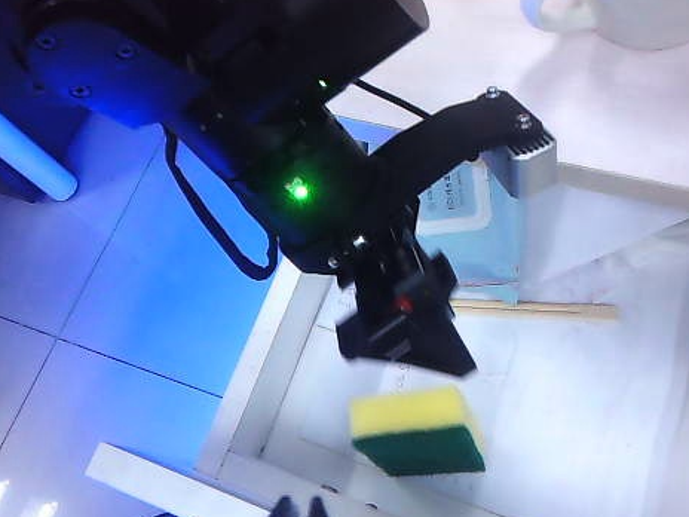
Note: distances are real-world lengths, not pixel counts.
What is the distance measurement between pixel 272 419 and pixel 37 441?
0.843 meters

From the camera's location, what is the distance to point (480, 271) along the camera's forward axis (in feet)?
1.703

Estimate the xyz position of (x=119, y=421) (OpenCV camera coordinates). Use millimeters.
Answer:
(-382, 276, 1171)

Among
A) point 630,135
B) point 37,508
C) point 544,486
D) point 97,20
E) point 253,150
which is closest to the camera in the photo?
point 97,20

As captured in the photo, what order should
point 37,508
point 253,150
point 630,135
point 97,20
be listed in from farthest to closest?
point 37,508 > point 630,135 > point 253,150 > point 97,20

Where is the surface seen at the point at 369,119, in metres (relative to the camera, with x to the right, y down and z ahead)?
(0.015, -0.087, 0.419)

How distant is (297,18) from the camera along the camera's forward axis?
0.235 metres

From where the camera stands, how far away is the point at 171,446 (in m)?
1.134

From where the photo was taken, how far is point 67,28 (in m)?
0.206

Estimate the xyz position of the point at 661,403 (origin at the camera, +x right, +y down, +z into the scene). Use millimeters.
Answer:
(223, 102, 474)

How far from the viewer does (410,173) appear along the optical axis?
293 millimetres

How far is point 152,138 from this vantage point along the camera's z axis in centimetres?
137.6

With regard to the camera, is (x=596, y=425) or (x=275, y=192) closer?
(x=275, y=192)

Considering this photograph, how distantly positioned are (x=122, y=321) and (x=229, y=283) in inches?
8.15

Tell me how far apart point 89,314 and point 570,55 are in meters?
1.075

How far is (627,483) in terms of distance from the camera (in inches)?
18.18

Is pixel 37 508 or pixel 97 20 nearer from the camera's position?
pixel 97 20

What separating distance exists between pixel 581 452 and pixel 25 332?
110.3 centimetres

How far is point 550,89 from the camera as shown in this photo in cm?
39.9

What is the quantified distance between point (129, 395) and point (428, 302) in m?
1.007

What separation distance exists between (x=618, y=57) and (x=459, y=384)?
25.3 cm

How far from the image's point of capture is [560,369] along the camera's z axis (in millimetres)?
497

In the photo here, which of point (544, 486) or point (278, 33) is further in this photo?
point (544, 486)
